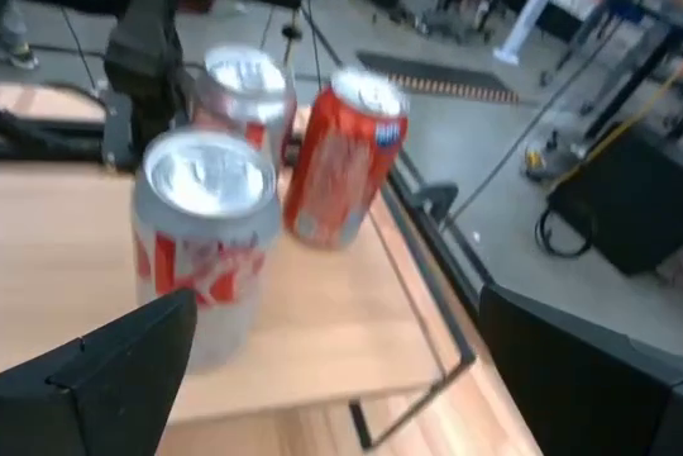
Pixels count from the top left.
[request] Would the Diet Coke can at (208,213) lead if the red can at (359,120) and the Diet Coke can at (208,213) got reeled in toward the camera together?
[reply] yes
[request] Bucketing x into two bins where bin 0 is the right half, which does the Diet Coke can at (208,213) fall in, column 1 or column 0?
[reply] column 1
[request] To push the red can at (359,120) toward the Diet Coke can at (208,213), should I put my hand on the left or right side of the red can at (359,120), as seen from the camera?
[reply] right
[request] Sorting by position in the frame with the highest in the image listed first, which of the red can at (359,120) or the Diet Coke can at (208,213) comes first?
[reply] the red can
